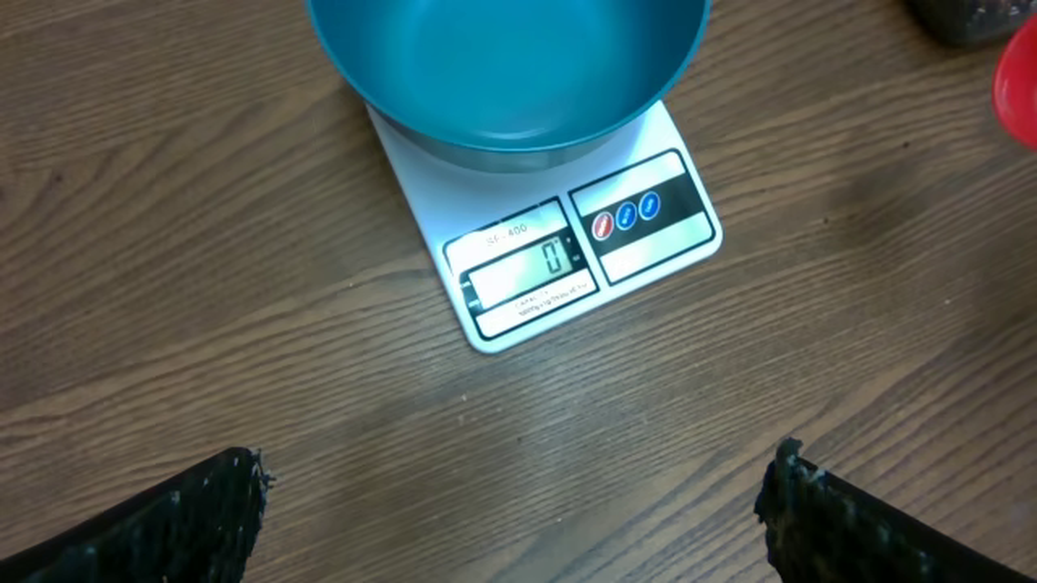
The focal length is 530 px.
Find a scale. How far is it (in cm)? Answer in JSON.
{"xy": [548, 240], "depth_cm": 27.8}
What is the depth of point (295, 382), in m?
0.28
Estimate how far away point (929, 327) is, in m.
0.30
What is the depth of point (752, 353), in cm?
29.4
